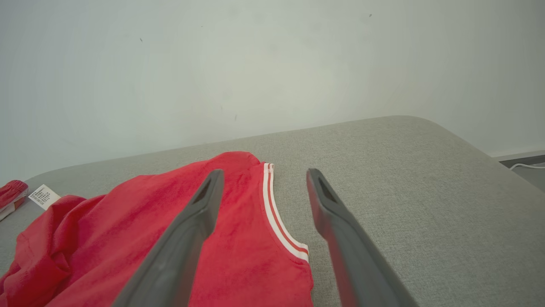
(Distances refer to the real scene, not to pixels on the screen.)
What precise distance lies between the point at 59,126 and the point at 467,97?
1168 mm

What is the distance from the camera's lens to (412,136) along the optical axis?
0.359 meters

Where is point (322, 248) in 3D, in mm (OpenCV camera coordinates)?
(51, 95, 206)

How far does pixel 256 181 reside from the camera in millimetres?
284

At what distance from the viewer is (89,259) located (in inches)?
8.90

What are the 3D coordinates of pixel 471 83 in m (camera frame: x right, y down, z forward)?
(0.517, -0.179, 0.518)

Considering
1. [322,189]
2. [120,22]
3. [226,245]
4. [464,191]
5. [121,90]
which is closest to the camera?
[322,189]

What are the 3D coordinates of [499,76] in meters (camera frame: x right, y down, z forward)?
(0.590, -0.198, 0.506)

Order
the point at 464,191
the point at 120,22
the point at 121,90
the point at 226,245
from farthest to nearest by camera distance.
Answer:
the point at 121,90 → the point at 120,22 → the point at 464,191 → the point at 226,245

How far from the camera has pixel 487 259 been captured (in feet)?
0.568

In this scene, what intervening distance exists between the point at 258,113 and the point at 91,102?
0.467 metres

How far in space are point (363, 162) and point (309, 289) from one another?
0.204 m

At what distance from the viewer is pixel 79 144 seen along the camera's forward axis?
25.01 inches

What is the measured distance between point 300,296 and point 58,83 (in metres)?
0.776

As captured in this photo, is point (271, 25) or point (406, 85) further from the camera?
point (406, 85)

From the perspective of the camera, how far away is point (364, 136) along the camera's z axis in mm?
377

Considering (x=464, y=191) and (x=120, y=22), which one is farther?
(x=120, y=22)

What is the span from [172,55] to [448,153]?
59.9 centimetres

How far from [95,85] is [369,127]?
2.267 ft

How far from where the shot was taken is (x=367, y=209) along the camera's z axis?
0.774ft

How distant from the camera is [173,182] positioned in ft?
0.855

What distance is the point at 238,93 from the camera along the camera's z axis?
0.552m

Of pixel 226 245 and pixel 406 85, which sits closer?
pixel 226 245
